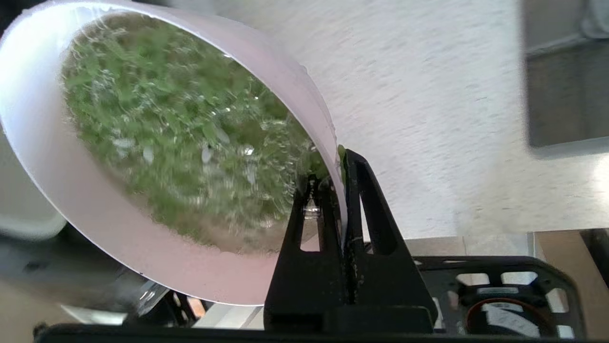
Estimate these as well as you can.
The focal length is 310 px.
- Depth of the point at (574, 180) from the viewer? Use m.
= 0.293
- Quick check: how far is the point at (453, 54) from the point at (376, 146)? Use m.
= 0.109
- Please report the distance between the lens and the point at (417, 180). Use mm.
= 334
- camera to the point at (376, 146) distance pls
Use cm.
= 32.3
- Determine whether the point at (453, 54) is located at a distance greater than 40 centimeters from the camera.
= no
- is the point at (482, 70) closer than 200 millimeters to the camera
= no
